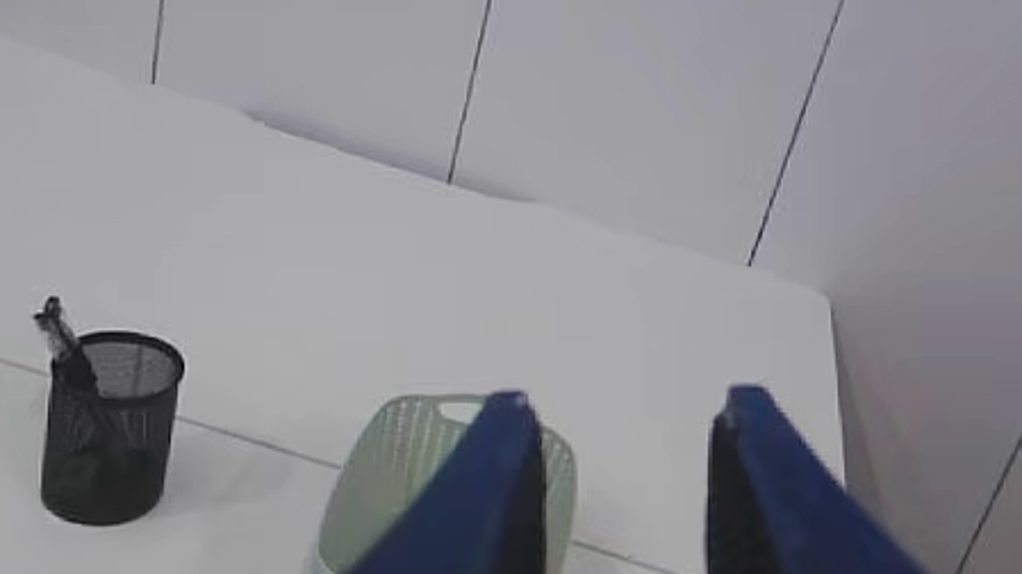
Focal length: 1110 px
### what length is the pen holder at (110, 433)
About 5.1 inches.

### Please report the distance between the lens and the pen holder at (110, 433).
About 29.0 inches.

